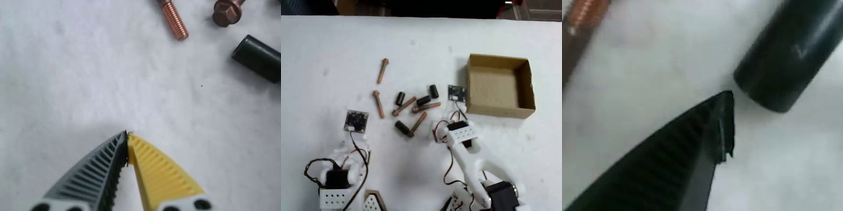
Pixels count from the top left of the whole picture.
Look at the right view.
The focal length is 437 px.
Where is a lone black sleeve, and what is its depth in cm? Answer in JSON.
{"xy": [797, 40], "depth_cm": 11.7}
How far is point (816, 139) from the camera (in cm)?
13.4
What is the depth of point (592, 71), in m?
0.139
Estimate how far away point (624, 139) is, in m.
0.144
